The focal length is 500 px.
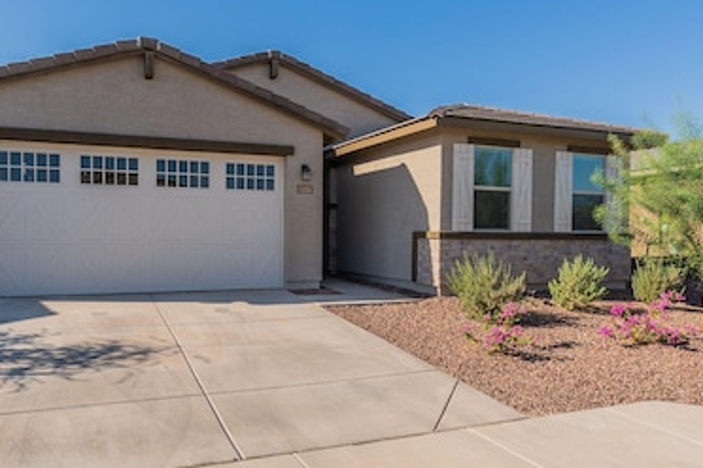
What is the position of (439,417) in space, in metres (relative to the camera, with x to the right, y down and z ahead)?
(0.69, 1.52, 4.34)

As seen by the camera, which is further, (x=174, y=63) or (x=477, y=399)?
(x=174, y=63)

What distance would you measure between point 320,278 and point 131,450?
7.68 m

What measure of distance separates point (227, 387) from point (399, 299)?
18.5 feet

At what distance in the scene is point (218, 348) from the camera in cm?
591

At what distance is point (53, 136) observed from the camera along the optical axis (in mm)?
8373

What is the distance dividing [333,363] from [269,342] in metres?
1.06

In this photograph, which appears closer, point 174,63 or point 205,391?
point 205,391

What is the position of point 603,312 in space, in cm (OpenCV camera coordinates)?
(417, 129, 907)

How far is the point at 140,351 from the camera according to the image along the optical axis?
5.58 meters

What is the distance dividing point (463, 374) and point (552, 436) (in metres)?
1.48

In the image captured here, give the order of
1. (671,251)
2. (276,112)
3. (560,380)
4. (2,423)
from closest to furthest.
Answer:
1. (2,423)
2. (560,380)
3. (671,251)
4. (276,112)

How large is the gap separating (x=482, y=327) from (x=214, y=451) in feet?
16.1

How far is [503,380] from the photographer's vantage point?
5.42 meters

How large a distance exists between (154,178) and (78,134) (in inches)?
61.7

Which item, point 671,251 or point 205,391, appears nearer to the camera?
point 205,391

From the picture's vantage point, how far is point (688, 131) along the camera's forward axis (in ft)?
24.8

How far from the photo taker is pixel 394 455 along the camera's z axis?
3572mm

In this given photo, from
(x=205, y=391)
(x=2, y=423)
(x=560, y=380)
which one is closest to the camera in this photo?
(x=2, y=423)

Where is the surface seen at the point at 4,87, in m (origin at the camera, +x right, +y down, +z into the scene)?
(-6.24, -2.63, 8.09)

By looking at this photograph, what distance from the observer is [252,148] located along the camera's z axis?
32.8 ft

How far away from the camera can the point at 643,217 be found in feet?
28.1

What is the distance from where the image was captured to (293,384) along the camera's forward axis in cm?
489
